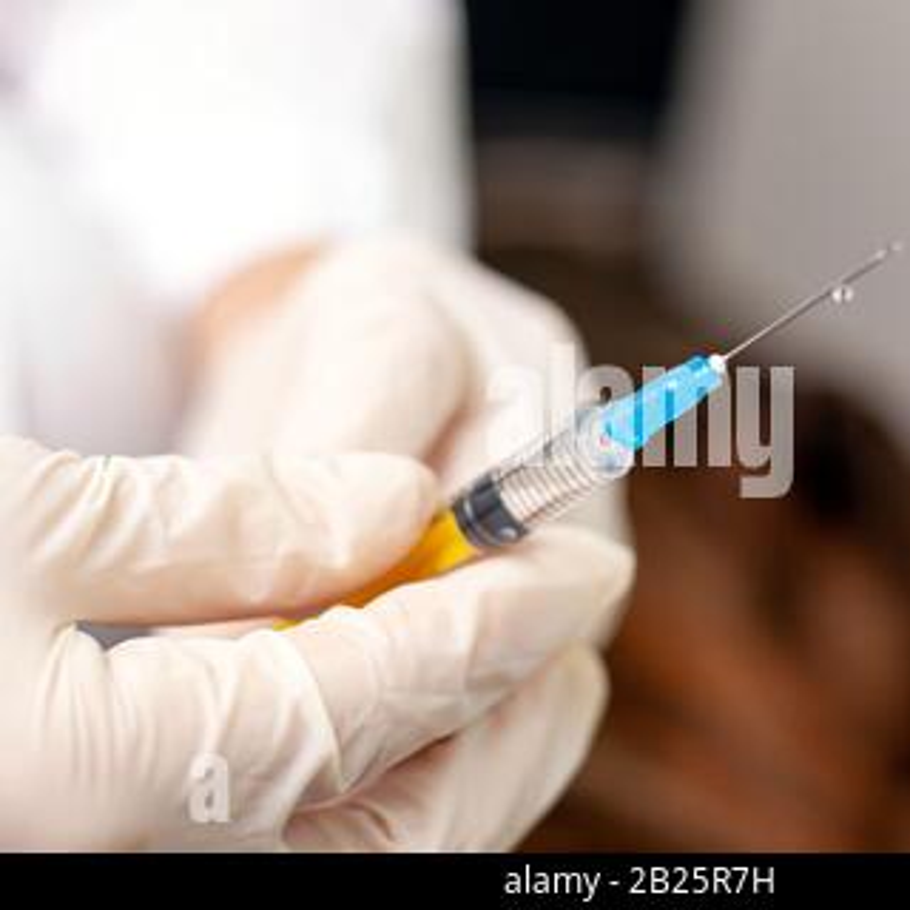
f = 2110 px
Which one is more distant from the lens: the white latex glove at (388, 368) or the surface at (103, 681)? Answer in JSON.
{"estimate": "white latex glove at (388, 368)"}
Does the surface at (217, 35) or the syringe sit farther from the camera? Answer in JSON.
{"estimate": "surface at (217, 35)"}
Find the distance between the clear syringe barrel at (541, 482) and the surface at (217, 35). In inches, please. Answer in JSON.
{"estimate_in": 8.1}
distance from the white latex glove at (388, 368) to the syringe at (578, 456)? In inches, please. Answer in JSON.
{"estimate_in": 2.0}
Estimate the distance that separates the surface at (280, 700) and the surface at (103, 681). In inches, please. Answer in JSON.
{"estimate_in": 1.0}
Guess how far the clear syringe barrel is from the lens. In inches, please. Answer in JSON.
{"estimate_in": 12.4}
Please report the distance between the lens and the surface at (280, 700). In inches, please. Answer in JSON.
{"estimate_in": 11.7}
What distance is the surface at (371, 689) from the camera at? In inches, please. Answer in JSON.
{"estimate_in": 11.9}
